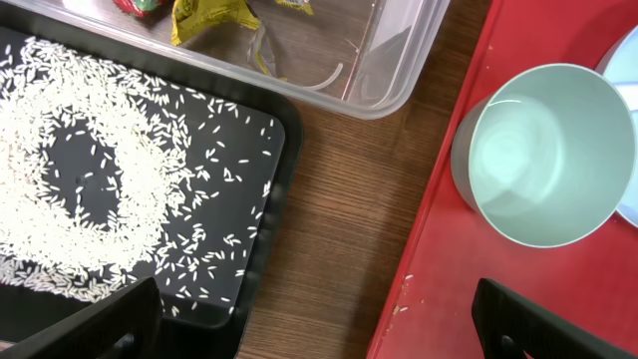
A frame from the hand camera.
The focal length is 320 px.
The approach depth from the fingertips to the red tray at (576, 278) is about 139 mm.
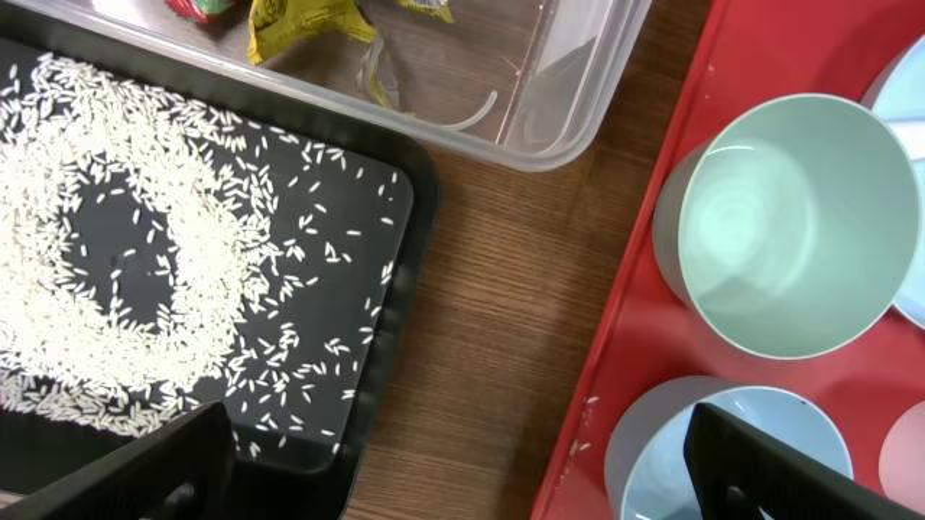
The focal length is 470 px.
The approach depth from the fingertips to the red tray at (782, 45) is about 200 mm.
